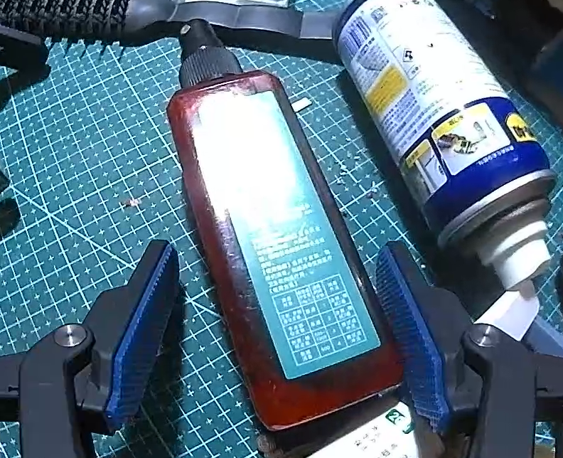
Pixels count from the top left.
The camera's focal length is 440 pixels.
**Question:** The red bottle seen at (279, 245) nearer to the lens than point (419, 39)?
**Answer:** yes

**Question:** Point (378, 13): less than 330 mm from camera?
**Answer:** yes

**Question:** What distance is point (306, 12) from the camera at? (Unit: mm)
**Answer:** 179 mm

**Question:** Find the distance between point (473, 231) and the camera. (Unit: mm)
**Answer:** 117 mm

